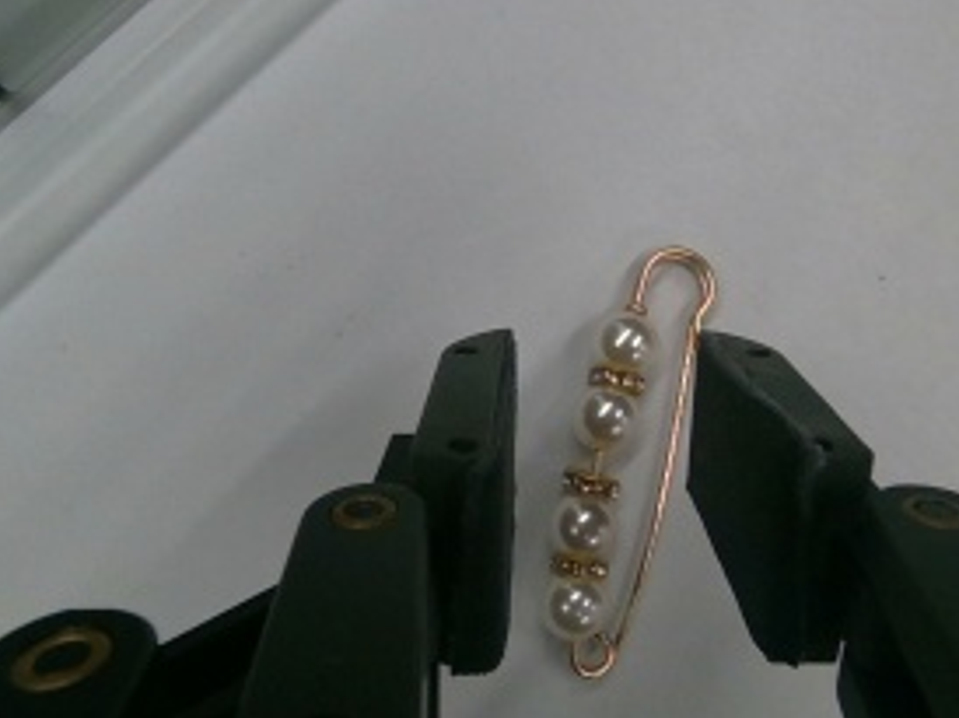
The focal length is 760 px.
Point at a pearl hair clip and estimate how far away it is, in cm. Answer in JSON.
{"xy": [575, 607], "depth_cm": 12.7}
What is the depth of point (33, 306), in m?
0.132
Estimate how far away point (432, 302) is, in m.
0.138
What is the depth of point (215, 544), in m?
0.130
